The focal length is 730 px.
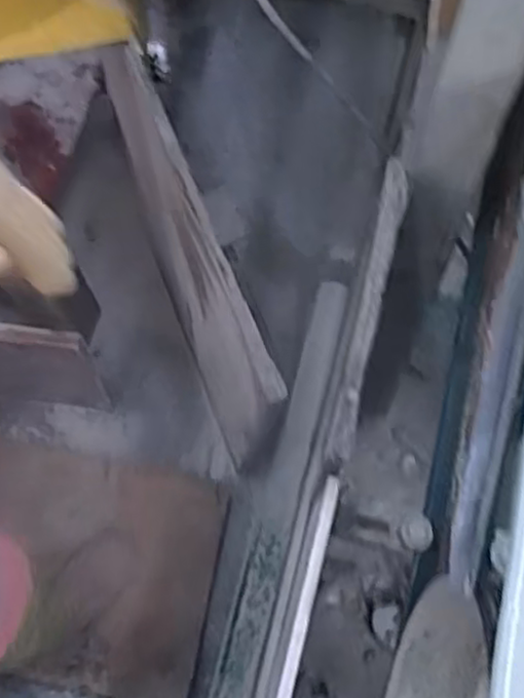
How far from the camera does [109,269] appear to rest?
1316 mm

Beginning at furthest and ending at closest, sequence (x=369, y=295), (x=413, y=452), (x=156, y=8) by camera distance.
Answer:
(x=156, y=8) > (x=413, y=452) > (x=369, y=295)

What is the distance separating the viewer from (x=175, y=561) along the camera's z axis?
3.743 feet

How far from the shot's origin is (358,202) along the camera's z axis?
115.4 cm

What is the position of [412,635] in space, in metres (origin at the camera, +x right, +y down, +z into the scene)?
(0.132, 0.250, 0.700)

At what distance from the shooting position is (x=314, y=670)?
1.18 m

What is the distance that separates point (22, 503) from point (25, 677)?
0.24 meters

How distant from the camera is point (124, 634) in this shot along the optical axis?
3.762 feet

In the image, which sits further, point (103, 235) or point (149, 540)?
point (103, 235)

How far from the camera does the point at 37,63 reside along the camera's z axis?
1036mm

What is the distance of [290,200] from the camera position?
1.32 meters

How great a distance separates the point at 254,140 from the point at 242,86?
117 mm

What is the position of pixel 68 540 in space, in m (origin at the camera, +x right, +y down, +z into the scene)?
(-0.290, 0.279, 1.132)

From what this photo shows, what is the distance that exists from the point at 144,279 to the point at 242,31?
1.810ft

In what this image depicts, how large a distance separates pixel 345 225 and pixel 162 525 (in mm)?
532

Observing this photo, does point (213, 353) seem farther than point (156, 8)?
No

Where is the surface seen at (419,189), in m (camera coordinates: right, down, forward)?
(0.159, -0.163, 0.729)

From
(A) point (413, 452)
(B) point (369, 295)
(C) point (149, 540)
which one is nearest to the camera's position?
(B) point (369, 295)

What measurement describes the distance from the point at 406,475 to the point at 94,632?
1.761ft

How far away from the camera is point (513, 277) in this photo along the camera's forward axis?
1.772 ft

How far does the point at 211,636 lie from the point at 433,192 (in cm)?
78.6

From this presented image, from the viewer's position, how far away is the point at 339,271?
111.1 centimetres

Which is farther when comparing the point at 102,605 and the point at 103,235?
the point at 103,235
